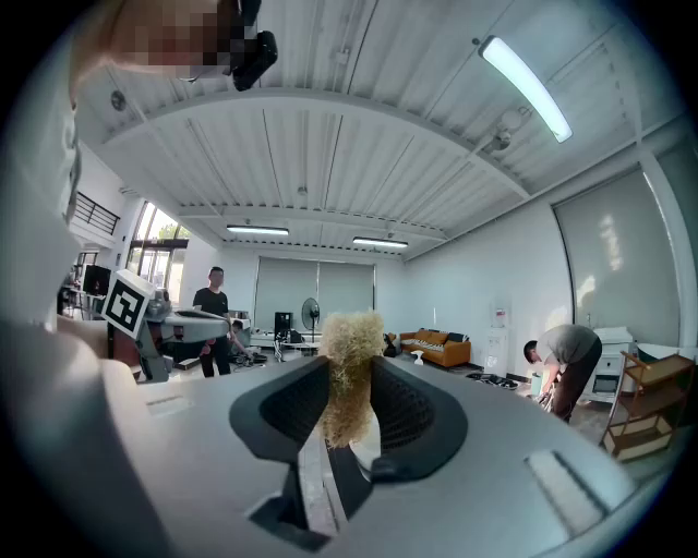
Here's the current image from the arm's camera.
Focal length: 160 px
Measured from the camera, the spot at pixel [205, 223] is two hundred ninety-one centimetres away.
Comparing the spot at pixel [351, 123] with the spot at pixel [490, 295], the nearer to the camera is the spot at pixel [351, 123].
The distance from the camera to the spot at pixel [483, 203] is two hundred ten centimetres.
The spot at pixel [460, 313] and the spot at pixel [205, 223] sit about five hundred eighty-six centimetres from each other.
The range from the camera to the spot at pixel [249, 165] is one hundred sixty-one centimetres.
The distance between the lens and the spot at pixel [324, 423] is ten centimetres.
